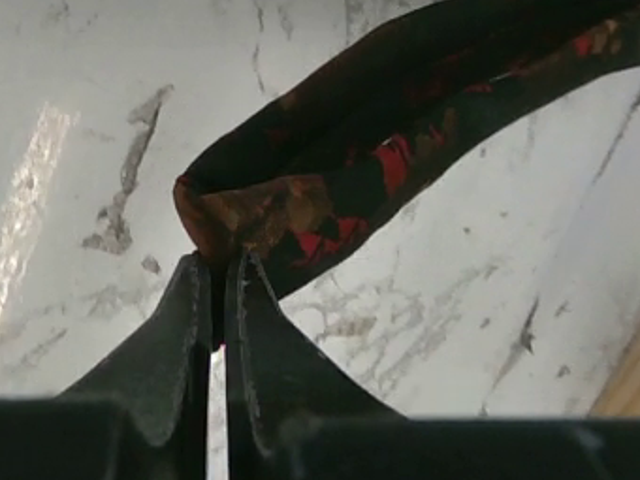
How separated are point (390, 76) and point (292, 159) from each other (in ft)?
0.170

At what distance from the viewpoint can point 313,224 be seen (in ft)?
0.510

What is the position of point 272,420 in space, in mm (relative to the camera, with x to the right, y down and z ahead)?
(-5, 17, 72)

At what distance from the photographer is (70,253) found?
0.245 meters

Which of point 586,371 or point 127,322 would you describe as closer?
point 127,322

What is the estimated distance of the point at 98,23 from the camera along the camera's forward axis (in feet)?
0.722

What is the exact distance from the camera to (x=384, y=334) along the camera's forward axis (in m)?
0.349

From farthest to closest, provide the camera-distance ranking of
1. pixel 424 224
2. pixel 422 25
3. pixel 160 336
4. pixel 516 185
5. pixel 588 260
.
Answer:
pixel 588 260
pixel 516 185
pixel 424 224
pixel 422 25
pixel 160 336

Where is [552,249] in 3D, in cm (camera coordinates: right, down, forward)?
(11.7, 0.4, 39.4)

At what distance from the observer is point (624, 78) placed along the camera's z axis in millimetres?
373

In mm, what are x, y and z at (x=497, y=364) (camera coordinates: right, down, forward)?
(92, 64, 408)

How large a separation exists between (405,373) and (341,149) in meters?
0.211

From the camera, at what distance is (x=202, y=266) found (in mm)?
135

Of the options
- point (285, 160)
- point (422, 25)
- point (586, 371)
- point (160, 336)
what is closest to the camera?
point (160, 336)

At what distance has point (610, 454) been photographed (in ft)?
0.115

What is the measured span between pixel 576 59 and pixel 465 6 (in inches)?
2.01

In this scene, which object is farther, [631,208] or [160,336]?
[631,208]

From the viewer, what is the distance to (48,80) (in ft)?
0.715

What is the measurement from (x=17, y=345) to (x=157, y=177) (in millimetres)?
75

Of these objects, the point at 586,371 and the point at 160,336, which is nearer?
the point at 160,336

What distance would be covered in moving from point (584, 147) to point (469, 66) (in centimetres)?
17.0

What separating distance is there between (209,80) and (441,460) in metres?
0.229

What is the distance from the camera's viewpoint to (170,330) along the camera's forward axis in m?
0.101
